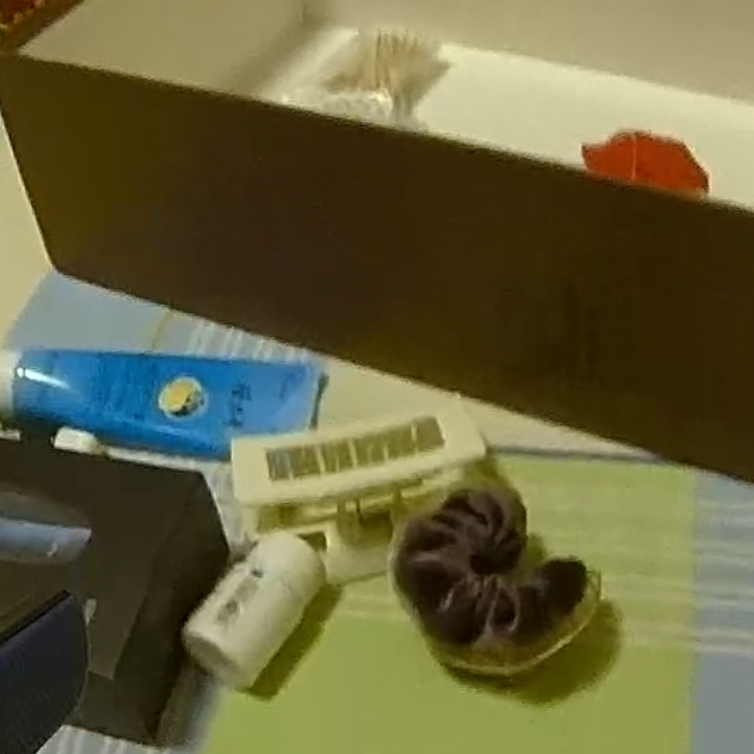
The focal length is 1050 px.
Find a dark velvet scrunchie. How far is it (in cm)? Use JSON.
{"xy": [461, 577], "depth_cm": 30.6}
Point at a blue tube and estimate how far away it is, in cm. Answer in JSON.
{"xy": [134, 399], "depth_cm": 39.5}
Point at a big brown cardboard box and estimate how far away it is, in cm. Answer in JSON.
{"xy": [461, 254], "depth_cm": 34.9}
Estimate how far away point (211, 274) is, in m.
0.42
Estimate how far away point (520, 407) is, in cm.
39.4
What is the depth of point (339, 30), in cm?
60.7
